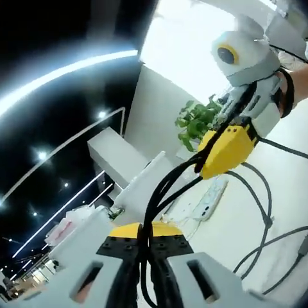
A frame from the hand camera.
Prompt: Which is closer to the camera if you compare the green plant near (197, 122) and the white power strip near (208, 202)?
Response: white power strip

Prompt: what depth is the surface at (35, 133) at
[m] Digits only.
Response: 1.767

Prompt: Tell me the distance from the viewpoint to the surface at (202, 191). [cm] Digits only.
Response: 48.3

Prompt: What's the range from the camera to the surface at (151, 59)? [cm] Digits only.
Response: 236.7

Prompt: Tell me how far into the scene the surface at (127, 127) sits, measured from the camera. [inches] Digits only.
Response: 170.0

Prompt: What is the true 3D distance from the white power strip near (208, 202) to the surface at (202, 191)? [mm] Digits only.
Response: 147

